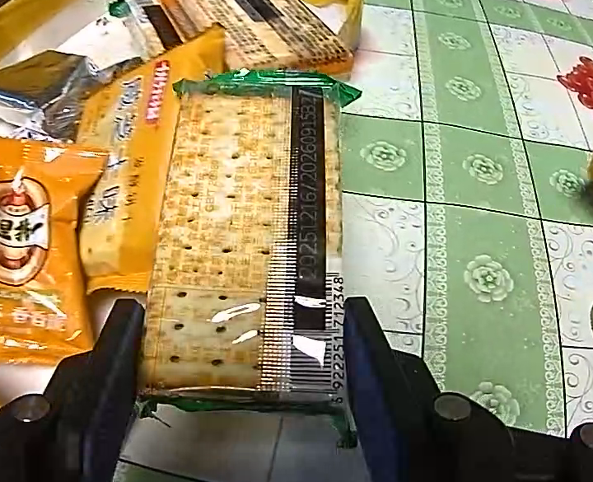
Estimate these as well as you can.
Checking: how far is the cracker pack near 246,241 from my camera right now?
11.9 cm
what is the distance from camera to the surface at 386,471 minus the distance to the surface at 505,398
-9.3 cm
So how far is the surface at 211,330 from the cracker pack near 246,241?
2.3 cm
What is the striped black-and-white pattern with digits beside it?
It is a barcode printed on the wrapper.
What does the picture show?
A gripper's dark fingers are on either side of a clear pack of crackers, with other snack packets nearby on a green and white floral tablecloth.
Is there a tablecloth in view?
Yes, a patterned tablecloth covers the table.
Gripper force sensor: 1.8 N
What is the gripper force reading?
1.8 N
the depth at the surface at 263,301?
11.3 cm
